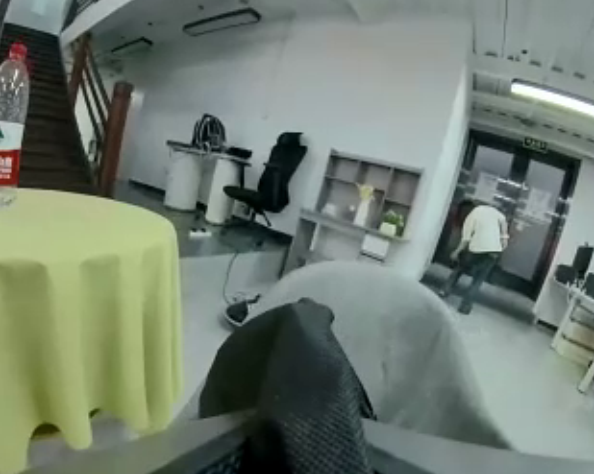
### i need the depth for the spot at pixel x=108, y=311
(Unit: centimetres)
39.0 cm

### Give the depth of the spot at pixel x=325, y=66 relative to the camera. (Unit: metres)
2.793 m

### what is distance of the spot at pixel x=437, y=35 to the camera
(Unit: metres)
2.227 m

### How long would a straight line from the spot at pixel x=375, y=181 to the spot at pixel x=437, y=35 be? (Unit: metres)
1.481 m

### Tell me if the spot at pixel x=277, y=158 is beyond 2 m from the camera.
yes

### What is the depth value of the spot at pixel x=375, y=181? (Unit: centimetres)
254.6 cm

